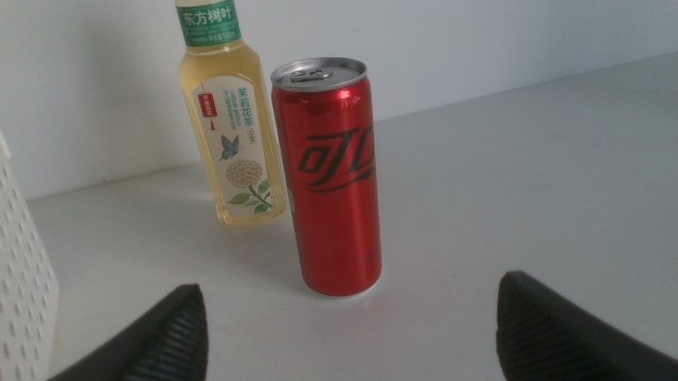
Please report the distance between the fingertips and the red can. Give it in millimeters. 153
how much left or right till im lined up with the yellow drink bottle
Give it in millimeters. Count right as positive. -88
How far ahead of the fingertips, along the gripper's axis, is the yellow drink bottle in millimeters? 254
